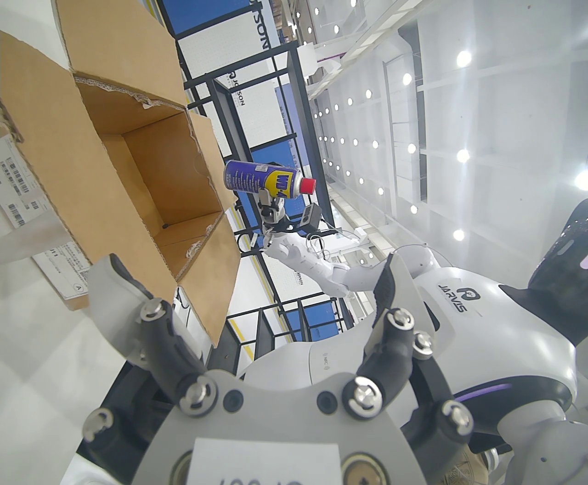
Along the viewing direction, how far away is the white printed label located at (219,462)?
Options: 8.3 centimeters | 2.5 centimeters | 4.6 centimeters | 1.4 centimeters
4.6 centimeters
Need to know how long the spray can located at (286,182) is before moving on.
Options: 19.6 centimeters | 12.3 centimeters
19.6 centimeters
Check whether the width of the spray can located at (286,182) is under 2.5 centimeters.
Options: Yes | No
No
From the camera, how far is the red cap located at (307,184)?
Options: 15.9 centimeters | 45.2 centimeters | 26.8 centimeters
45.2 centimeters
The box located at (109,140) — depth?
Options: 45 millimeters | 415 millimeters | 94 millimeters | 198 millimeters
415 millimeters
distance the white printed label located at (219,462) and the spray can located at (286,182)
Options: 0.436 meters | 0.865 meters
0.436 meters
